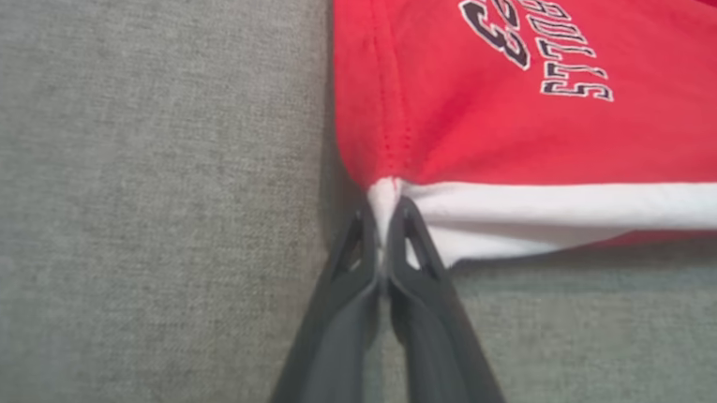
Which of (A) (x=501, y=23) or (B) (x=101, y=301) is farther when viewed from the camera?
(A) (x=501, y=23)

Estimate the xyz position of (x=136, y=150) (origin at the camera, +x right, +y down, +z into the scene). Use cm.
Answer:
(-5.8, -1.3, 12.4)

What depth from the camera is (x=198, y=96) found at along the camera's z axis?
135mm

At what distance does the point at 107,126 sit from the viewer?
4.94 inches

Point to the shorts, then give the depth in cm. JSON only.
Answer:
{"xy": [634, 52], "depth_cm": 16.8}

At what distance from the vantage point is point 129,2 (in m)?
0.145

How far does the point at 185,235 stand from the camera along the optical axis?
0.118 m

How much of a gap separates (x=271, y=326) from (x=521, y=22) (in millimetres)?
131

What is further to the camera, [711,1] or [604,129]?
[711,1]

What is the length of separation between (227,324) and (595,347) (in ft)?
0.333

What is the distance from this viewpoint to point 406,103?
0.126m

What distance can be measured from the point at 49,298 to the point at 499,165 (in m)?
0.116

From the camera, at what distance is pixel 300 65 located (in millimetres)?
147

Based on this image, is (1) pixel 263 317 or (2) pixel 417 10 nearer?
(1) pixel 263 317

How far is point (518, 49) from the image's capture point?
0.149 m

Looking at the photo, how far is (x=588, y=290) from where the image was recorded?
0.134 metres

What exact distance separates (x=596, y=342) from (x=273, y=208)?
10.0 centimetres

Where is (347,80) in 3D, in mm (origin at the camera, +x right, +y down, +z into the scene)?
(-3, -35, 133)
